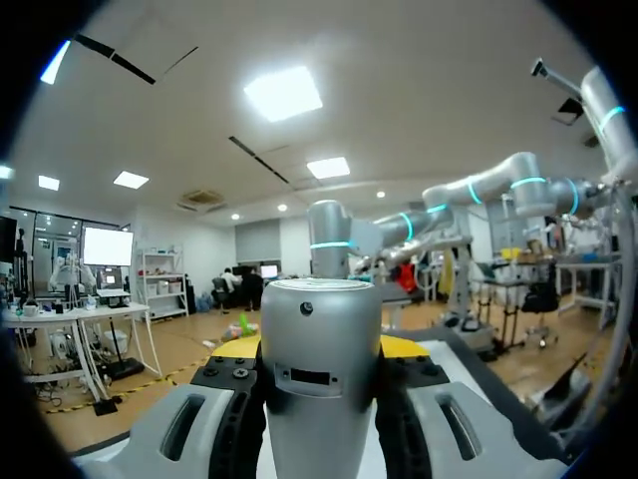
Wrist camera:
Tell me by how much the surface at (309, 143) is farther from the camera than the probe seen at (321, 370). -> 8.2 feet.
Estimate how far from the lens the surface at (277, 76) is. -> 4.3 feet.
If I'm looking through this camera, how far away is the surface at (213, 227)? -> 17.2 feet.
What's the camera depth reading for the surface at (184, 235)? -> 14.6 feet.
Is it more than 20 feet from the camera to the surface at (205, 304)? (yes/no) -> No.
How far does the camera sit from the surface at (159, 145)? -> 6.1 feet.
What is the Euclidean distance between the surface at (159, 145) and the probe seen at (321, 370)? -> 10.0 feet.
What is the true 3D distance from the surface at (213, 227) to the surface at (309, 143)? -> 13.0 feet.
